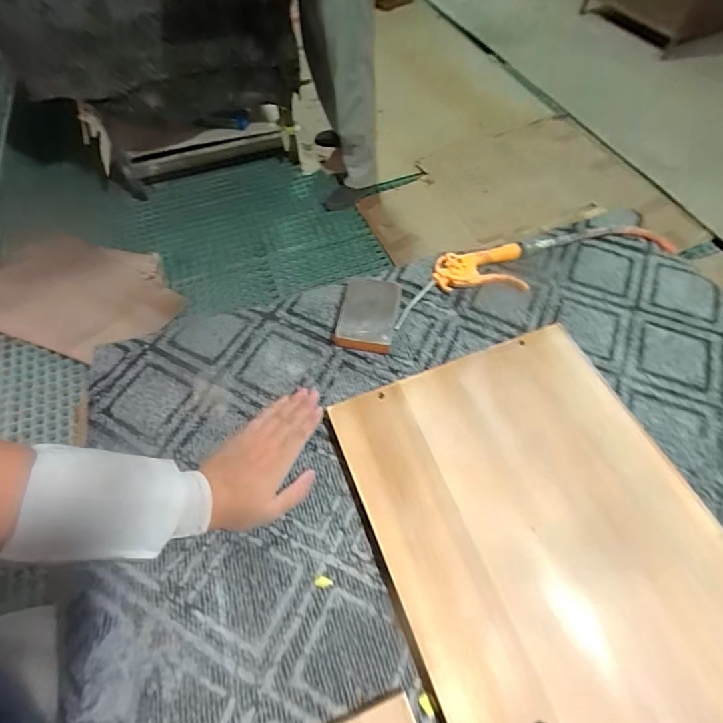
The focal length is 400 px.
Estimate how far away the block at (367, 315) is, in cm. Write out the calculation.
Endpoints: (376, 279), (359, 351)
True span ≈ 9.7 cm
Span in the image = √((376 − 359)² + (351 − 279)²) = 74 px
Depth = focal length × true span ÷ span in the image = 400 × 9.7 ÷ 74 = 52.4 cm
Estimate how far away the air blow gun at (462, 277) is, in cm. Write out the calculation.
Endpoints: (394, 328), (528, 286)
True span ≈ 19.7 cm
Span in the image = √((528 − 394)² + (328 − 286)²) = 140 px
Depth = focal length × true span ÷ span in the image = 400 × 19.7 ÷ 140 = 56.3 cm
